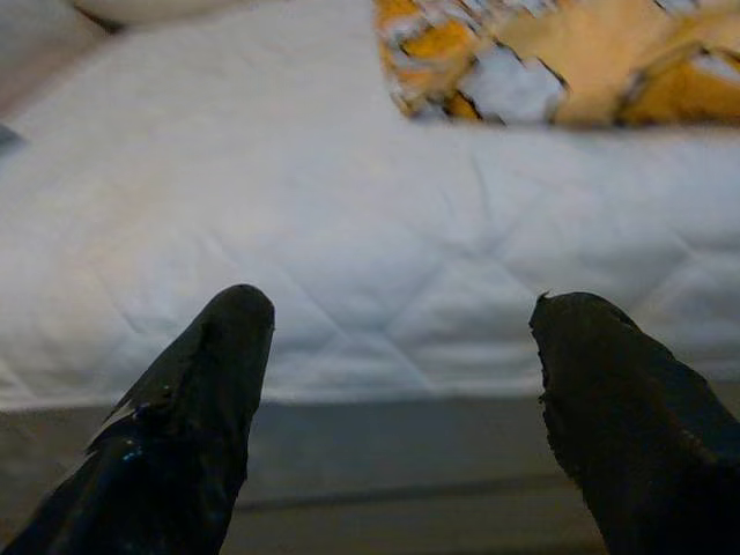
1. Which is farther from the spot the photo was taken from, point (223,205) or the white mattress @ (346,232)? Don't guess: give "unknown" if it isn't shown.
Point (223,205).
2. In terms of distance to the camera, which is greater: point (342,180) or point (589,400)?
Point (342,180).
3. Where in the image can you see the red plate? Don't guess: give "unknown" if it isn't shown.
unknown
